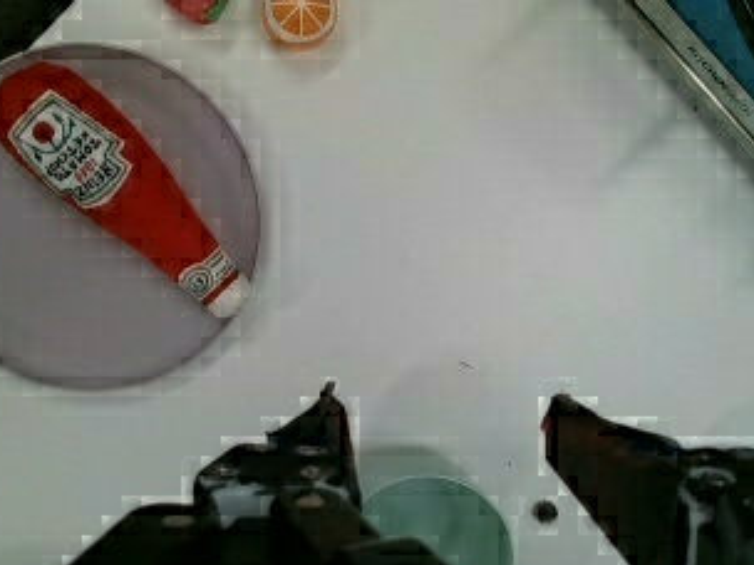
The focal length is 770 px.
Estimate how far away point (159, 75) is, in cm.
51.6
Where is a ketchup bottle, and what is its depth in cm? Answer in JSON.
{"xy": [117, 187], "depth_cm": 48.3}
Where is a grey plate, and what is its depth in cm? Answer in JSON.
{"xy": [13, 323], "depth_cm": 52.3}
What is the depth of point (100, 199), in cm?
48.3
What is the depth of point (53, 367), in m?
0.525
